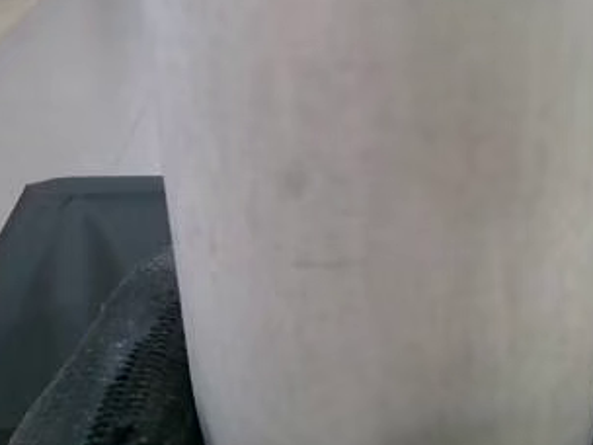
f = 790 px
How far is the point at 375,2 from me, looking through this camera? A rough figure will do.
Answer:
2 inches
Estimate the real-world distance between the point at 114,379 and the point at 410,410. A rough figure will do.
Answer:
1 inch
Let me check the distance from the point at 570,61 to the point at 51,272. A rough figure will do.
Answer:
14 inches
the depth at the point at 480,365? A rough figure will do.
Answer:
2 inches
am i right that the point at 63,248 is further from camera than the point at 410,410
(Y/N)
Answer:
Y
